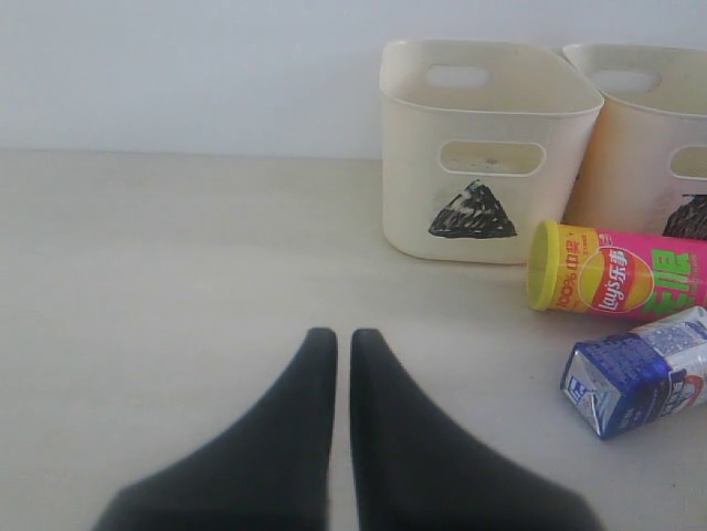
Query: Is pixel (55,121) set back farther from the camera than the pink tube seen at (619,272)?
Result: yes
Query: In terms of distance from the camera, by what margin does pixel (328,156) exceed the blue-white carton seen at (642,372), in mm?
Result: ~379 mm
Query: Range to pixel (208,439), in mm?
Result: ~329 mm
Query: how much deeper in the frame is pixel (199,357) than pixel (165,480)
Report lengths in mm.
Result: ~327 mm
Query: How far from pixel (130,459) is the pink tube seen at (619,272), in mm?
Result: ~341 mm
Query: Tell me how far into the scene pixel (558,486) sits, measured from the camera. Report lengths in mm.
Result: ~309 mm
